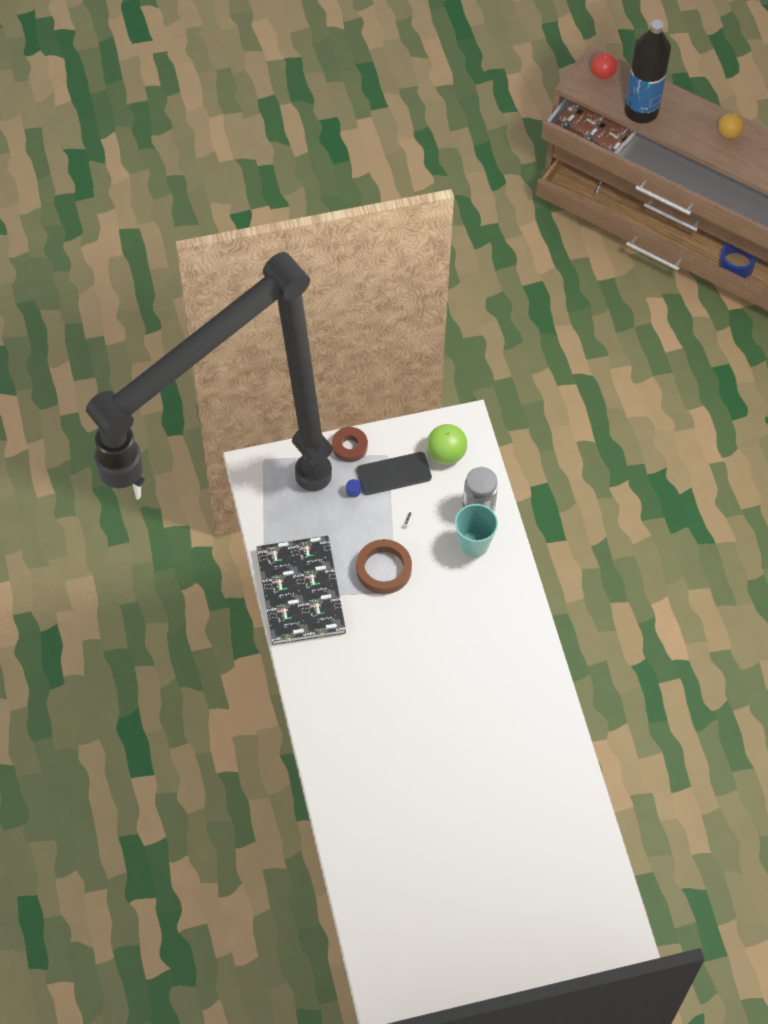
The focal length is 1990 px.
The distance from the camera to the spot at column 126, row 10 comes out to 577 cm.
Measured in 3D, the distance from the jar located at column 480, row 488 to the cup located at column 475, row 529 is 11 cm.
Along the camera's viewing axis, the spot at column 522, row 338 is 523 cm out.
The camera sees the jar located at column 480, row 488 at a depth of 382 cm.
The photo places the cup located at column 475, row 529 at a depth of 389 cm.
Comparing the spot at column 179, row 336 with the phone located at column 394, row 473, the nearer to the camera is the phone located at column 394, row 473.
From the spot at column 470, row 484 to the phone located at column 394, row 473 it is 20 cm.
